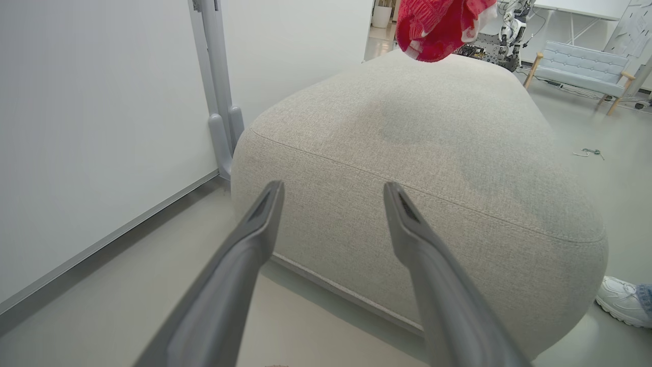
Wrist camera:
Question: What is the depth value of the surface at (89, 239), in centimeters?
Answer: 46.4 cm, roughly.

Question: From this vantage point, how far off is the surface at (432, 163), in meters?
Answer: Depth: 0.319 m.

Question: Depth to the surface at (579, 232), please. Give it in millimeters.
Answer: That's 262 mm.

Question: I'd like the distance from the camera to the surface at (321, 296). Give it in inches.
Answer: Approximately 20.1 in.

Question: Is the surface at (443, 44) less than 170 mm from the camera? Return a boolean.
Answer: False

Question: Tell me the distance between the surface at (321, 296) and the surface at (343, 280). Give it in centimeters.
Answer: They're about 14.5 cm apart.

